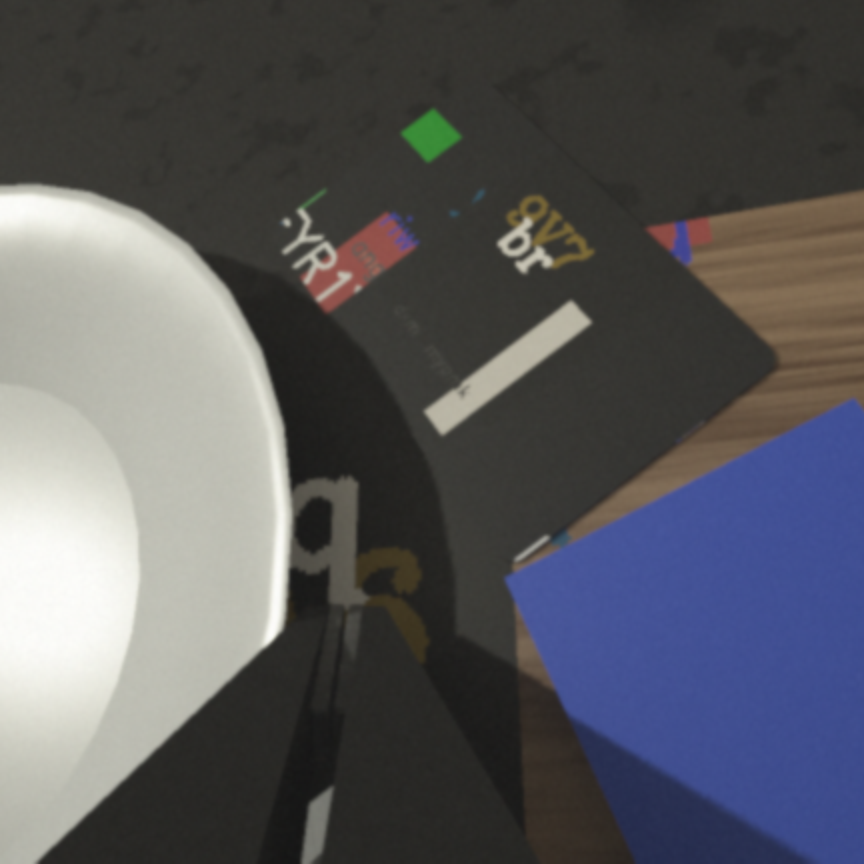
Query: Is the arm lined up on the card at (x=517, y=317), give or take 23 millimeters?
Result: no
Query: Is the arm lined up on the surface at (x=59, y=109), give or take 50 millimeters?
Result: no
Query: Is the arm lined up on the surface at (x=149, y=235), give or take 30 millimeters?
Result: no
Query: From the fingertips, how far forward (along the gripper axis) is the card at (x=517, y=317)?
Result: 32 millimeters
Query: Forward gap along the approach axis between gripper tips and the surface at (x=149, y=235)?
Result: 43 millimeters
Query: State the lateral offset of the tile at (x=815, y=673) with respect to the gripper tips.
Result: right: 61 millimeters
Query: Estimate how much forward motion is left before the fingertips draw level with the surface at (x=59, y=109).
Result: 109 millimeters
